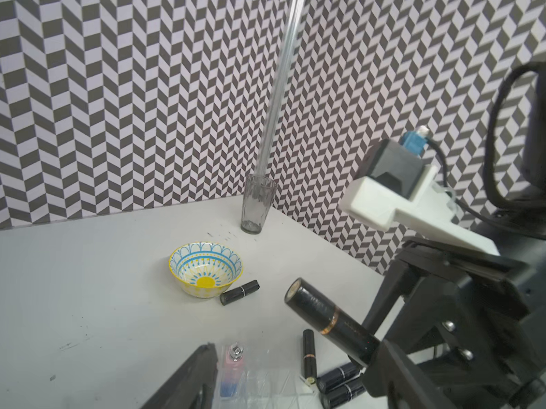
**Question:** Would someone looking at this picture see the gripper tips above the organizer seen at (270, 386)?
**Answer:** Yes.

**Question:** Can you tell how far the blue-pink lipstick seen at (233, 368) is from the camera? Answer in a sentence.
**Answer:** Its depth is about 31.6 cm.

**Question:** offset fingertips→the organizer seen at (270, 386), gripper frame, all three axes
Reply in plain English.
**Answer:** 2.6 cm to the left, 24.3 cm down and 12.1 cm forward to reach the organizer seen at (270, 386).

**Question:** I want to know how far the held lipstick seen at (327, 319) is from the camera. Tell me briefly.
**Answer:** Approximately 13.2 cm.

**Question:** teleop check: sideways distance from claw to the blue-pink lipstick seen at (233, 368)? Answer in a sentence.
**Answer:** I'd say 7.6 cm to the left.

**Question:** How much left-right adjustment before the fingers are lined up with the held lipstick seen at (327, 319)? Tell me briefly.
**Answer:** 2.2 cm to the right.

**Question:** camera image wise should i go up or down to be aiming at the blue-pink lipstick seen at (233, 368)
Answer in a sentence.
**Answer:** I'd say down.

